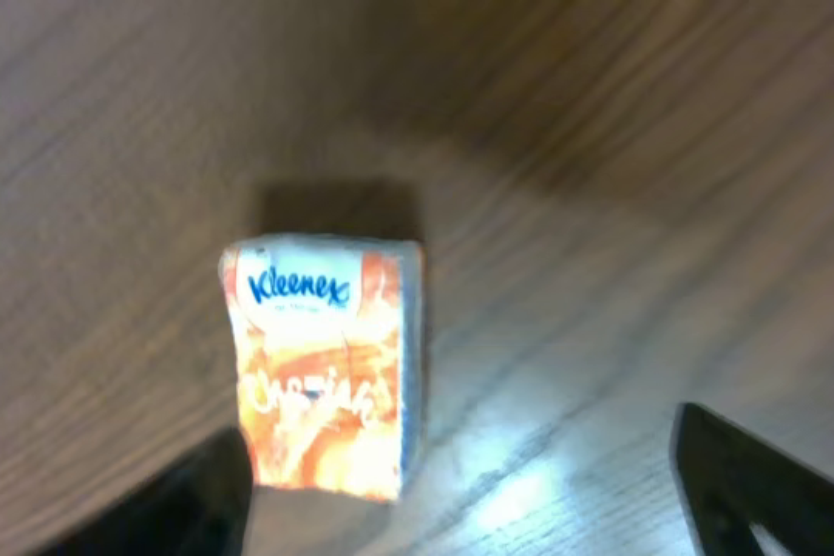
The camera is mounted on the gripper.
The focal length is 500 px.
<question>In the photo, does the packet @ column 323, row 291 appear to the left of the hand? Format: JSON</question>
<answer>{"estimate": true}</answer>
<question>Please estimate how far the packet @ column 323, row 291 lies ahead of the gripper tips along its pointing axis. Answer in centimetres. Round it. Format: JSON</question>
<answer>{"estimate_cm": 5}</answer>
